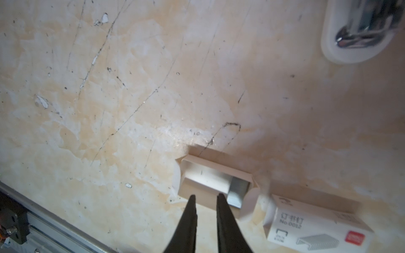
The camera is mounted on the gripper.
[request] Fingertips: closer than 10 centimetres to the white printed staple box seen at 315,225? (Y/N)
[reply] Y
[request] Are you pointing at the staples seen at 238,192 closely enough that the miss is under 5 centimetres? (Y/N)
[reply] Y
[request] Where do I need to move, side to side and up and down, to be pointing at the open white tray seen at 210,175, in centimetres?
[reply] Right: 0.5 centimetres and up: 0.4 centimetres
